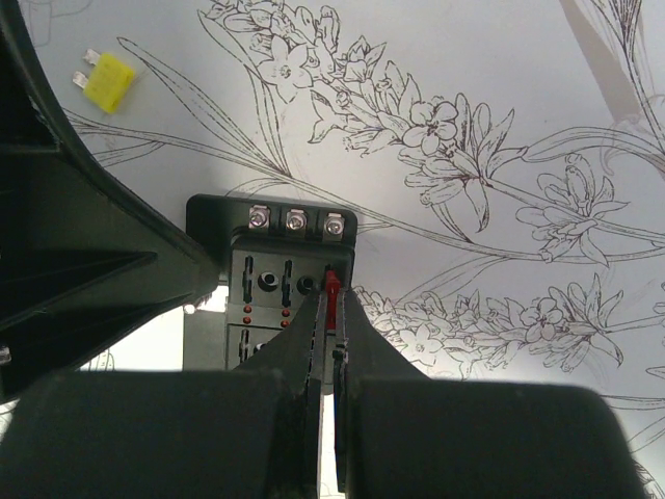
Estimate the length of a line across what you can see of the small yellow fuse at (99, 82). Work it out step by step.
Real size ≈ 1.9 cm
Opposite edges: (90, 99), (115, 57)
Apparent size = sqrt((115 - 90)^2 + (99 - 57)^2) = 49 px
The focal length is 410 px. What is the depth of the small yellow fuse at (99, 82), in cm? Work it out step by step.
Distance = focal length * real size / apparent size = 410 * 1.9 / 49 = 15.9 cm
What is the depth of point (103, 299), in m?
0.12
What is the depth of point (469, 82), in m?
0.16
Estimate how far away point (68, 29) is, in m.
0.15
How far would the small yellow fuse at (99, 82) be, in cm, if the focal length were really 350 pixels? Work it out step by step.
Distance = focal length * real size / apparent size = 350 * 1.9 / 49 = 13.6 cm
